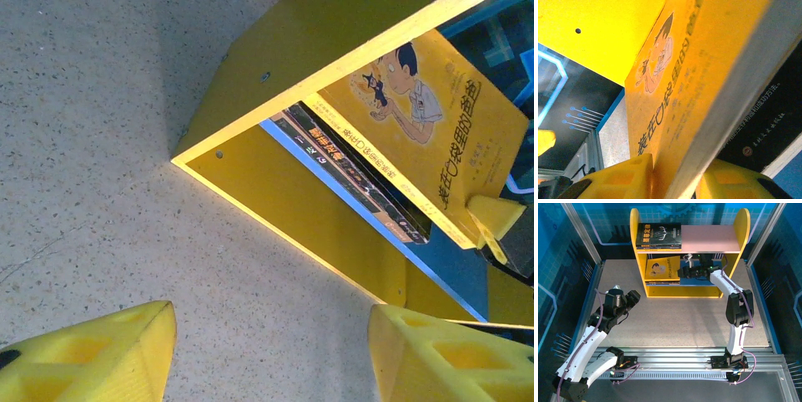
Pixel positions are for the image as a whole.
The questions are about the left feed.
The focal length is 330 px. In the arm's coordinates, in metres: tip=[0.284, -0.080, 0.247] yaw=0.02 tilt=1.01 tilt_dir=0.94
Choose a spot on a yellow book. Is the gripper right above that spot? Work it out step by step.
Yellow book: pixel (426, 125)
Going straight down, the gripper lands at: (69, 298)
Gap right in the image: about 0.202 m
Gap up in the image: about 0.144 m
Image right, in the arm's axes = (cos(yaw), sin(yaw)) = (cos(0.02), sin(0.02)) = (1.000, 0.020)
Image up, in the arm's axes = (-sin(yaw), cos(yaw)) = (-0.020, 1.000)
Move = gap right * image right + gap up * image up = 0.202 * (1.000, 0.020) + 0.144 * (-0.020, 1.000) = (0.199, 0.148) m
Goal = tip + move = (0.284, -0.080) + (0.199, 0.148) = (0.483, 0.068) m
Length of the move = sqrt(0.199^2 + 0.148^2) = 0.248 m
Lined up (within 0.02 m)? 0.248 >= 0.02, so no
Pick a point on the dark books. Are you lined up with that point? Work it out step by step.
Dark books: pixel (350, 168)
Going straight down, the gripper lands at: (69, 298)
Gap right in the image: about 0.150 m
Gap up in the image: about 0.104 m
Image right, in the arm's axes = (cos(yaw), sin(yaw)) = (cos(0.02), sin(0.02)) = (1.000, 0.020)
Image up, in the arm's axes = (-sin(yaw), cos(yaw)) = (-0.020, 1.000)
Move = gap right * image right + gap up * image up = 0.150 * (1.000, 0.020) + 0.104 * (-0.020, 1.000) = (0.148, 0.107) m
Goal = tip + move = (0.284, -0.080) + (0.148, 0.107) = (0.432, 0.027) m
Length of the move = sqrt(0.148^2 + 0.107^2) = 0.183 m
Lined up (within 0.02 m)? 0.183 >= 0.02, so no
